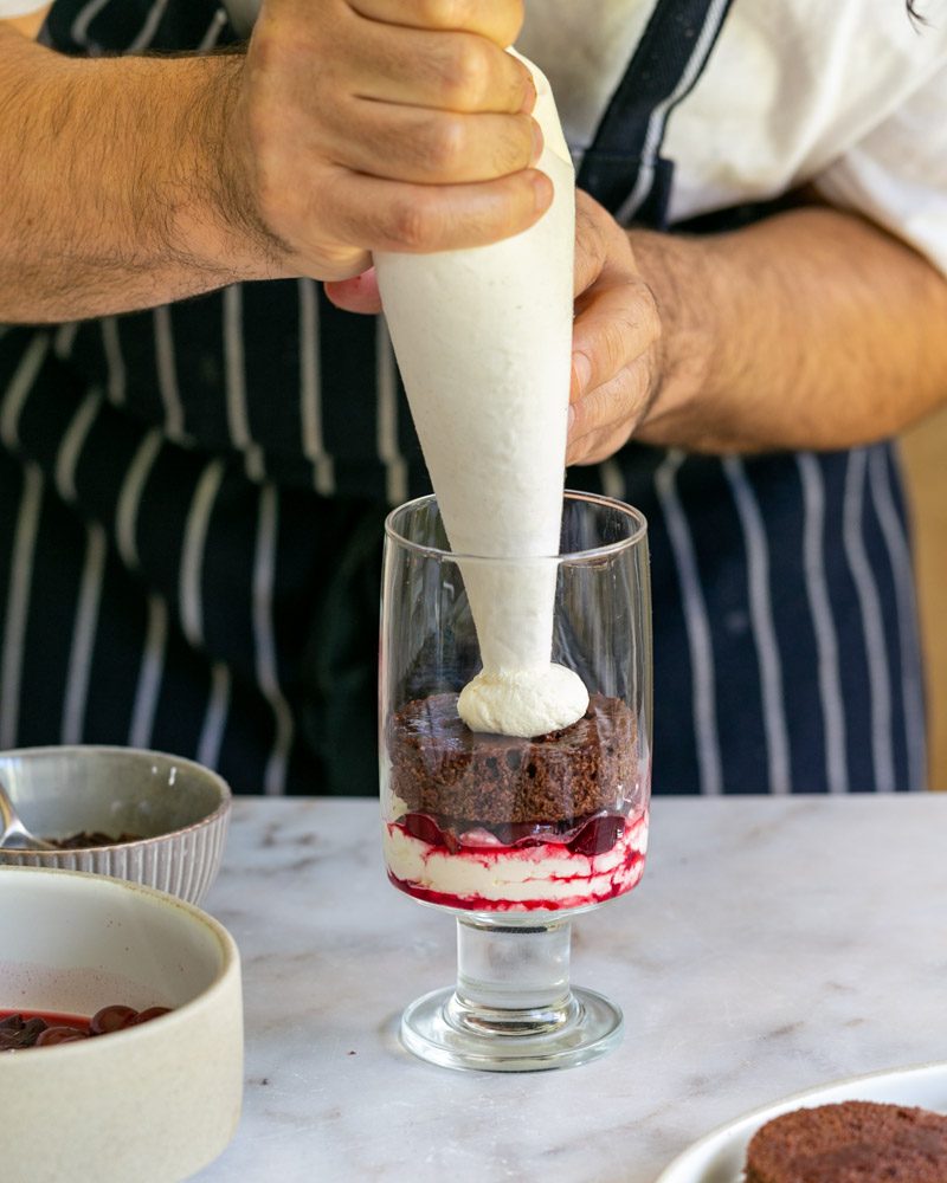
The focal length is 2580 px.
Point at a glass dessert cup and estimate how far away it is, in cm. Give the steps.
Pixel: (513, 790)
Edges: (508, 1070), (569, 492)
Span in pixels = √((569 - 508)² + (1070 - 492)²) = 581 px
Actual span ≈ 16.8 cm
Distance from the camera = focal length × actual span / span in pixels = 2580 × 16.8 / 581 = 74.6 cm
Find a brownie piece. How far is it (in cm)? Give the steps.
Pixel: (513, 764)
Edges: (392, 762), (636, 767)
Span in pixels = √((636 - 392)² + (767 - 762)²) = 244 px
Actual span ≈ 6.9 cm
Distance from the camera = focal length × actual span / span in pixels = 2580 × 6.9 / 244 = 73.0 cm
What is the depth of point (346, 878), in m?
0.87
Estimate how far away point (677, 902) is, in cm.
85.4
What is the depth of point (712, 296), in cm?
99.5
